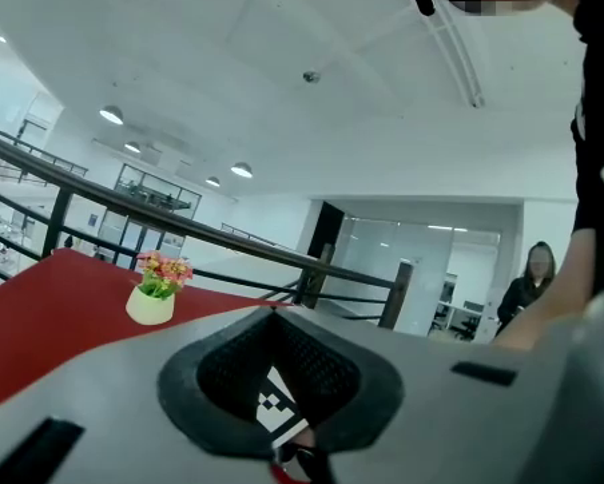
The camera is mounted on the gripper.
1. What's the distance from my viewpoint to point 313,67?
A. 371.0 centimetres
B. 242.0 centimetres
B. 242.0 centimetres
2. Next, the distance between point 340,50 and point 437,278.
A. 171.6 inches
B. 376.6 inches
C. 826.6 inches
A. 171.6 inches
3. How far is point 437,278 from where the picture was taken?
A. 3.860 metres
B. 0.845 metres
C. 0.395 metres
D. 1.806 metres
A. 3.860 metres
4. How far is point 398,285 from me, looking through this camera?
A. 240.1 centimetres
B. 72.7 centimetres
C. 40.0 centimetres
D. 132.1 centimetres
A. 240.1 centimetres
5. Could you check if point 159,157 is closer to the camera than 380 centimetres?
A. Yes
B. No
B. No
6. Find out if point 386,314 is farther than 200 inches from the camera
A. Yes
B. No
B. No
